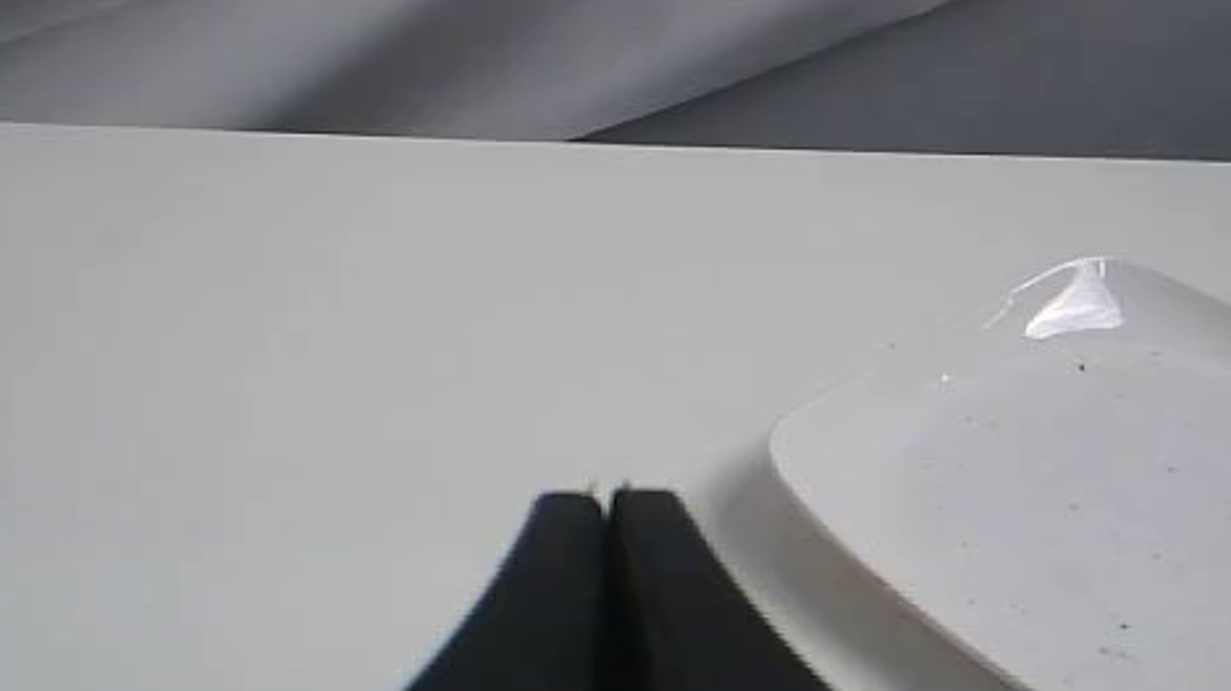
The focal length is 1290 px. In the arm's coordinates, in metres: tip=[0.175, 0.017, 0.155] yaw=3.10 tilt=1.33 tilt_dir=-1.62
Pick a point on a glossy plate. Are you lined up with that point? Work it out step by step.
Glossy plate: at (1153, 566)
Going straight down, the gripper lands: below the image
Gap right in the image ≈ 0.154 m
Gap up in the image ≈ 0.167 m
Image right, in the arm's axes = (cos(yaw), sin(yaw)) = (cos(3.10), sin(3.10)) = (-0.999, 0.042)
Image up, in the arm's axes = (-sin(yaw), cos(yaw)) = (-0.042, -0.999)
Move = gap right × image right + gap up × image up = 0.154 × (-0.999, 0.042) + 0.167 × (-0.042, -0.999) = (-0.161, -0.160) m
New position = tip + move = (0.175, 0.017) + (-0.161, -0.160) = (0.014, -0.143) m
Distance to move = √((-0.161)² + (-0.160)²) = 0.227 m
Lined up (within 0.02 m)? 0.227 ≥ 0.02, so no
